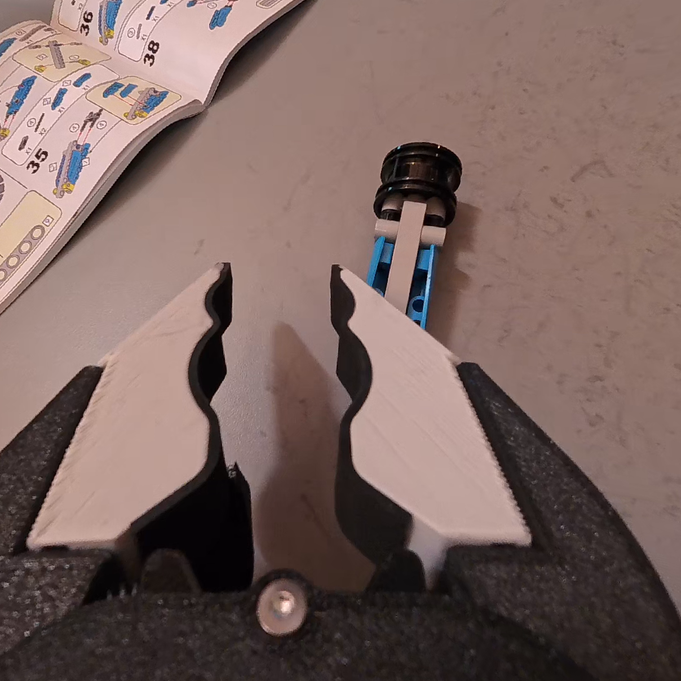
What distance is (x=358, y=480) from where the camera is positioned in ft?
0.240

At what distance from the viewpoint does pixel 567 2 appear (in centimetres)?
23.2

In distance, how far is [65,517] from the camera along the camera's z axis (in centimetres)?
6.2

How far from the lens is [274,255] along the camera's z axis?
18.6cm

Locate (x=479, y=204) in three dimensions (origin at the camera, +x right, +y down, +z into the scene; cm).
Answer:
(5.6, -5.7, 19.3)

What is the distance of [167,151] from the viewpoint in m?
0.207

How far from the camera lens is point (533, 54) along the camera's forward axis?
0.723 feet

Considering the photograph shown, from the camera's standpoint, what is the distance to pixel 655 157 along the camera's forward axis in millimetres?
198

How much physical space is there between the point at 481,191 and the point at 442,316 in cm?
6.0

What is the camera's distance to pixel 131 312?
0.586 feet

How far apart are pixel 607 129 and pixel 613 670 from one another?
0.693ft

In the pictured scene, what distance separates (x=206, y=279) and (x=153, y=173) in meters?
0.118

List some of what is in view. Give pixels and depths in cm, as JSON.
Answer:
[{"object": "open instruction booklet", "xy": [99, 100], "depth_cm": 20.0}, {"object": "grey table", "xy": [626, 182], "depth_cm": 19.4}]

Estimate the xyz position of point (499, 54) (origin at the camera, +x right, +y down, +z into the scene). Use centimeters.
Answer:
(7.5, -13.9, 22.1)

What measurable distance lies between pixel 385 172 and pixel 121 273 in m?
0.118
